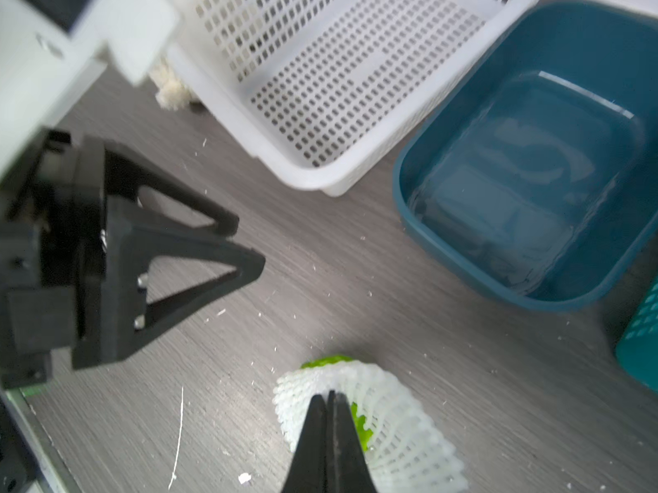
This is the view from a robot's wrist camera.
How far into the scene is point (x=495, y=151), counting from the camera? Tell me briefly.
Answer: It's roughly 27.4 centimeters from the lens.
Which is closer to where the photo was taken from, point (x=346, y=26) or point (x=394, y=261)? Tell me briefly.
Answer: The nearer one is point (x=394, y=261).
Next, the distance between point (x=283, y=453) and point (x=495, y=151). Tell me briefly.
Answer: They're about 33.0 centimeters apart.
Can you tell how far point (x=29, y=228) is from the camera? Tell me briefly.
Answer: It's 8.3 centimeters away.
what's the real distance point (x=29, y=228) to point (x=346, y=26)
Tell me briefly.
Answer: Around 38.0 centimeters.
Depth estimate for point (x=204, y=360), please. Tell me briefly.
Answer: Roughly 28.0 centimeters from the viewpoint.
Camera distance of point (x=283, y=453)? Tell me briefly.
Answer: Looks like 24.3 centimeters.
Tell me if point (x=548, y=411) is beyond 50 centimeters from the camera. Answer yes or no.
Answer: no
